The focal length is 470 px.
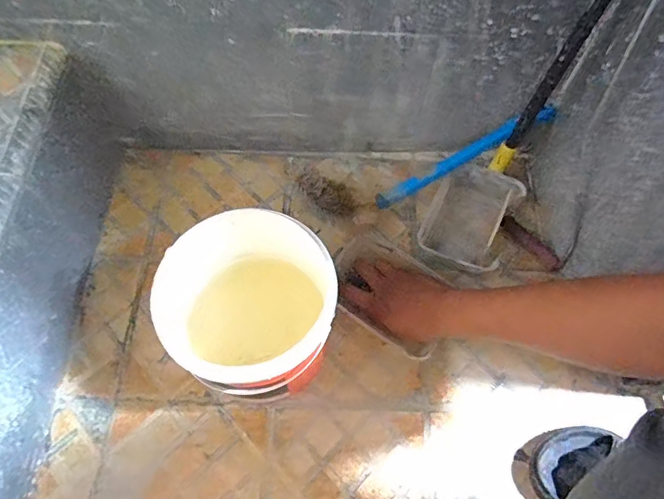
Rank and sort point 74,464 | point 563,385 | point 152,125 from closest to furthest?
point 74,464 → point 563,385 → point 152,125

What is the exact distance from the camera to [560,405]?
1.979ft

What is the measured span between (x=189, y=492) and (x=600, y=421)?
1.662 feet

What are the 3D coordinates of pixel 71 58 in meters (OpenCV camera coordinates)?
(-0.339, -0.248, 0.612)

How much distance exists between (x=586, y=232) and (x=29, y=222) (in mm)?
673

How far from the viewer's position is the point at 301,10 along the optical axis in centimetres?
56.2

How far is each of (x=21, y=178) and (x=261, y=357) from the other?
337 millimetres

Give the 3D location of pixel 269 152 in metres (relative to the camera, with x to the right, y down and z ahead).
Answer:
(-0.102, -0.159, 0.765)

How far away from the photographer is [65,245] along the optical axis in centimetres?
60.4

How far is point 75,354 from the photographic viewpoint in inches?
24.20

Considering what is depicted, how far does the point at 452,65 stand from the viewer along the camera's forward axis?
2.083 ft

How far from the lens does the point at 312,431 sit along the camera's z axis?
0.58 metres

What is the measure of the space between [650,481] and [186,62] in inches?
25.24

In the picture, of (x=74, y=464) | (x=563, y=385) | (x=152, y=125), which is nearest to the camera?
(x=74, y=464)

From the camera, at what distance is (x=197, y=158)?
75.7 centimetres

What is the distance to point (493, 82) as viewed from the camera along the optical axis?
65.7cm

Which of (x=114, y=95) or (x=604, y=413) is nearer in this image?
(x=604, y=413)

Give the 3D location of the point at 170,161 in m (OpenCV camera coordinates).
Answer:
(-0.258, -0.140, 0.750)

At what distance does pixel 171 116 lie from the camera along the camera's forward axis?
0.70 m

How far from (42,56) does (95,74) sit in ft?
0.22

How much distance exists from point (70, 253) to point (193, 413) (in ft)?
0.87

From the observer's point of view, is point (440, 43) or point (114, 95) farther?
point (114, 95)
